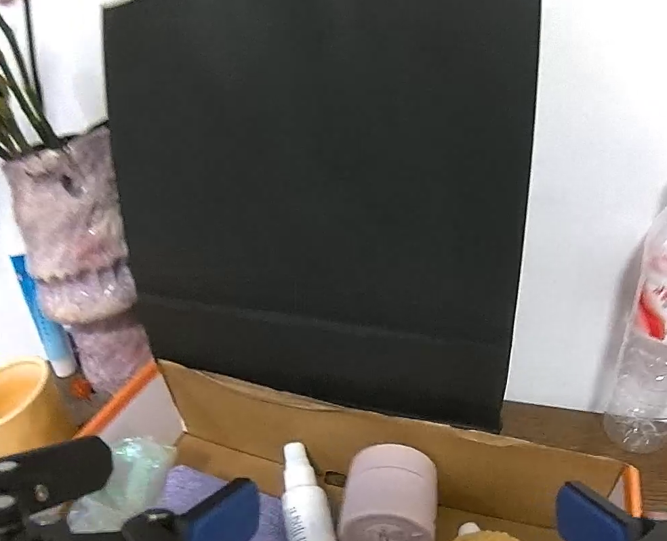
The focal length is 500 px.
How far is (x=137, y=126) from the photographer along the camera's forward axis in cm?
28.8

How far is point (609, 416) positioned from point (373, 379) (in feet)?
0.684

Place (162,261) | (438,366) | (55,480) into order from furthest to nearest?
(162,261) → (438,366) → (55,480)

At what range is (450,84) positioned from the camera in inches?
8.28

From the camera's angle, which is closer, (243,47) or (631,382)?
(243,47)

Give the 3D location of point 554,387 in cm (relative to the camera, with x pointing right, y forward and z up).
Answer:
(18.7, 39.1, -9.6)

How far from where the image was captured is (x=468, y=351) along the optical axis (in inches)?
10.33

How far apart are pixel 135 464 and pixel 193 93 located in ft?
0.724

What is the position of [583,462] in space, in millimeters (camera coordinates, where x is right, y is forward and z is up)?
(141, 245, -106)

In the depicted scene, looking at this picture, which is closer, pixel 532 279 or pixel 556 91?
pixel 556 91

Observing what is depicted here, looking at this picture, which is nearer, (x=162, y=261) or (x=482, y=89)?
(x=482, y=89)

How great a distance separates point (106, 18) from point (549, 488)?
1.319 feet

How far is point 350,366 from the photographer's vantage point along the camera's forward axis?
297 mm

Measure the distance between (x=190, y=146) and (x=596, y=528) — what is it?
0.270 m

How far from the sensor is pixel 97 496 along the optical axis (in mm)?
261

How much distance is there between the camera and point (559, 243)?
1.119 feet

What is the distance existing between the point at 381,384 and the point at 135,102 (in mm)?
231

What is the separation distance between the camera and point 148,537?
7.7 centimetres

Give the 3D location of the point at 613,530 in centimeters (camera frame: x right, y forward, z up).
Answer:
(6.1, 8.7, -5.5)

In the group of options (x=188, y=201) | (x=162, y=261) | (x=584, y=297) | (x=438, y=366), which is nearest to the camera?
(x=438, y=366)

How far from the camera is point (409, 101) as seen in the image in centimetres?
22.2

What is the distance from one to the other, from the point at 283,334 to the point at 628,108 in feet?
0.884

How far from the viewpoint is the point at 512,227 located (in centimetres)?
22.4
